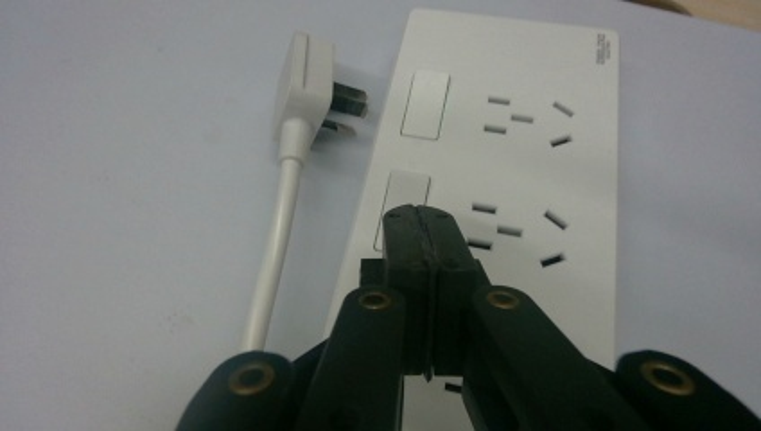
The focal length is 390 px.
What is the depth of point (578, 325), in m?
0.114
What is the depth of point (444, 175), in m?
0.136
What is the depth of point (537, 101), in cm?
14.7
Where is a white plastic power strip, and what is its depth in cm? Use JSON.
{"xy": [498, 139], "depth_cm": 14.1}
